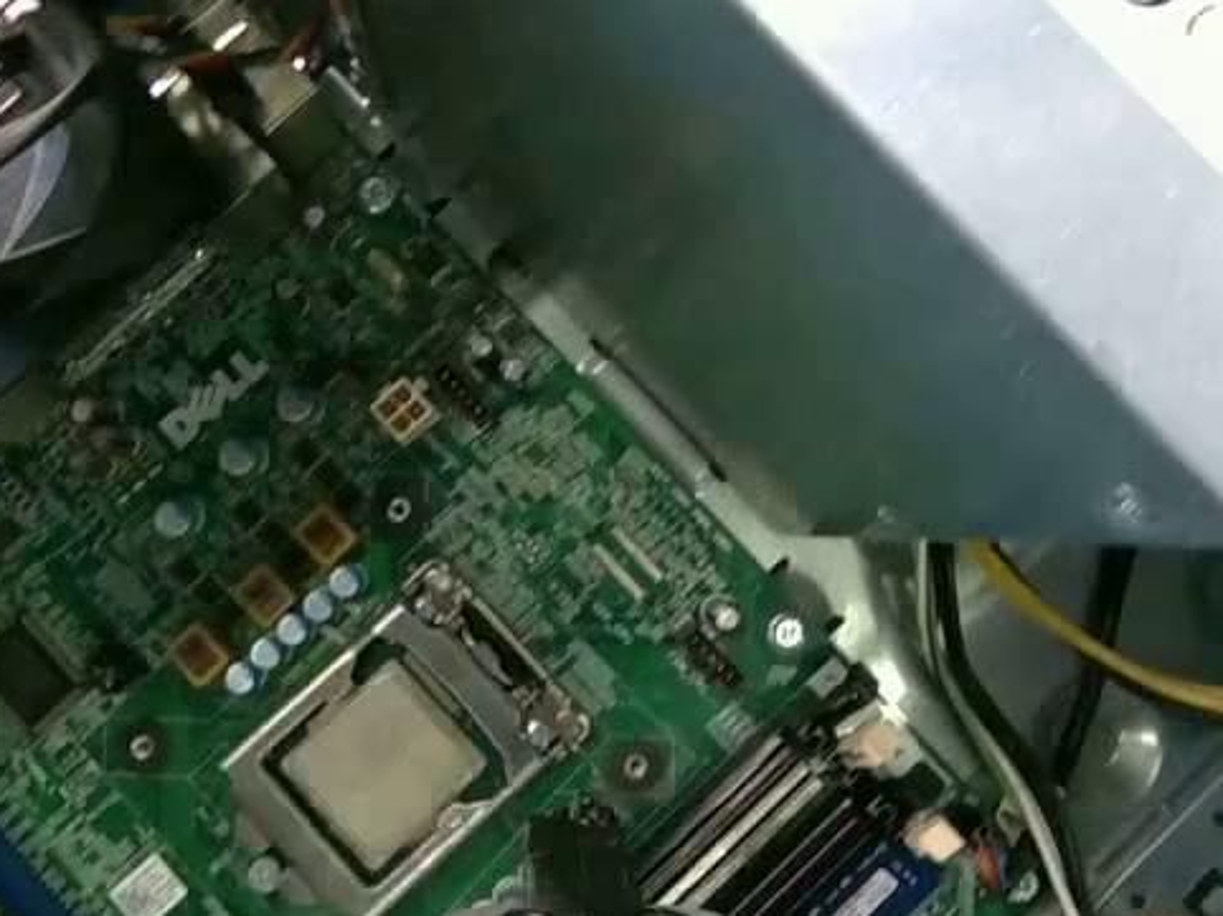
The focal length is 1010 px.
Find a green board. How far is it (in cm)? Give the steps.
Pixel: (204, 440)
Opposite edges: (52, 884), (577, 376)
Apparent span = sqrt((577 - 52)**2 + (884 - 376)**2) = 731 px
Real span ~ 15.8 cm
Depth = focal length * real span / apparent span = 1010 * 15.8 / 731 = 21.8 cm
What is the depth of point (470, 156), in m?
0.197
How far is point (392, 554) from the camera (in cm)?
21.9
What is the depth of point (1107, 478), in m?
0.091
